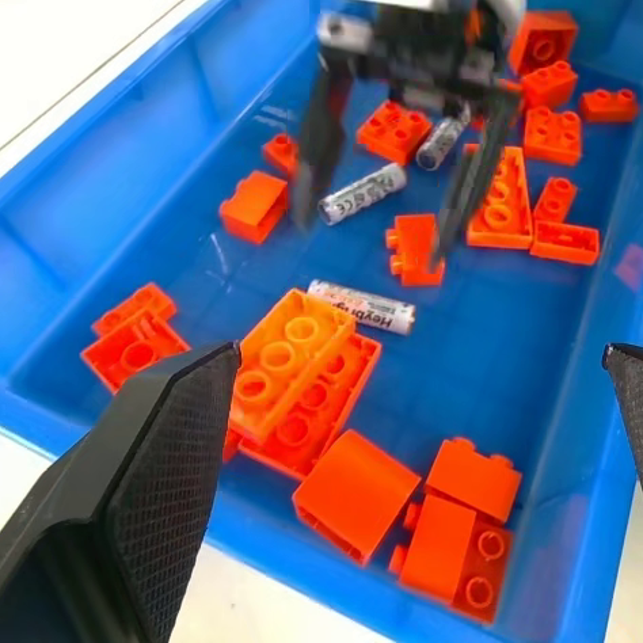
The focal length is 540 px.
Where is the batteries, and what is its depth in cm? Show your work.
Pixel: (361, 304)
Edges: (308, 293), (415, 322)
Apparent size = sqrt((415 - 308)^2 + (322 - 293)^2) = 111 px
Real size ≈ 4.7 cm
Distance from the camera = focal length * real size / apparent size = 540 * 4.7 / 111 = 22.9 cm
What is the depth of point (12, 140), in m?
0.27
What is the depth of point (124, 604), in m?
0.06
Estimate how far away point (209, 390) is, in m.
0.09
